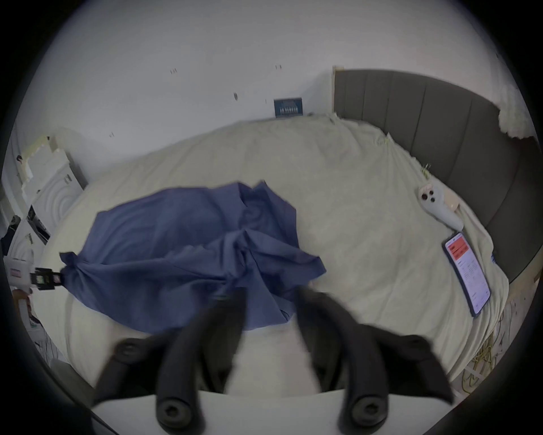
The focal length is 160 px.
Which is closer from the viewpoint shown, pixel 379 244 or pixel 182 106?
pixel 379 244

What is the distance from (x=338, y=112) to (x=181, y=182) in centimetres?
86.4

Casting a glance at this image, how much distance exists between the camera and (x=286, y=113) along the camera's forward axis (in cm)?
88.2

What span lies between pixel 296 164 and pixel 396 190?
0.802ft

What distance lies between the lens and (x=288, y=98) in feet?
2.67

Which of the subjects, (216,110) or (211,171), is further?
(216,110)

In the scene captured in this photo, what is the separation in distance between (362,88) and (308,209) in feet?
2.20

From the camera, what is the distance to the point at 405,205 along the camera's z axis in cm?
25.2

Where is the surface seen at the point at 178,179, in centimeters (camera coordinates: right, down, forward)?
(-28.0, -11.6, 42.1)

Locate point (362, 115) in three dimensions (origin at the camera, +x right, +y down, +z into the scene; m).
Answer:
(0.402, -0.453, 0.540)

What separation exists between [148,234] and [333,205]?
1.228ft

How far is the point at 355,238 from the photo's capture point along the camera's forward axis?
22.9 centimetres

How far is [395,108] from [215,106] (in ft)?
3.06

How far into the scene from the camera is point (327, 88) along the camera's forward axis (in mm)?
773

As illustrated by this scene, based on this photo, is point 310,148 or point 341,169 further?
point 310,148

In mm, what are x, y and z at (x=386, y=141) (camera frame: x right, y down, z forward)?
(395, -265, 422)

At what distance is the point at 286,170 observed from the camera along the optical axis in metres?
0.37

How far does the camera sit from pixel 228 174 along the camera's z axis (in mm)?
390

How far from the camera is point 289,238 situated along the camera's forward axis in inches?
9.33

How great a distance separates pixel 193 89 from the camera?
26.82 inches

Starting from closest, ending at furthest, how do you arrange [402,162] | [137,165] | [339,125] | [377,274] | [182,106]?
[377,274] < [402,162] < [339,125] < [137,165] < [182,106]

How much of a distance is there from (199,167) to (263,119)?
2.188 feet

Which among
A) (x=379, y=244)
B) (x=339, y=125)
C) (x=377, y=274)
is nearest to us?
(x=377, y=274)
